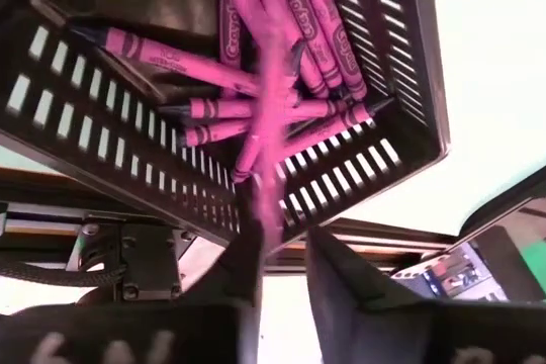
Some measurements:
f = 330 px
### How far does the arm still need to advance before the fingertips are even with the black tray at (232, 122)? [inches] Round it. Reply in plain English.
In the gripper's forward direction, the gap from the tips to the black tray at (232, 122) measures 3 inches.

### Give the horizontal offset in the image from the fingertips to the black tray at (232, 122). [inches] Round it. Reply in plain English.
Laterally, the black tray at (232, 122) lies away from the gripper tips by 1 inch to the left.

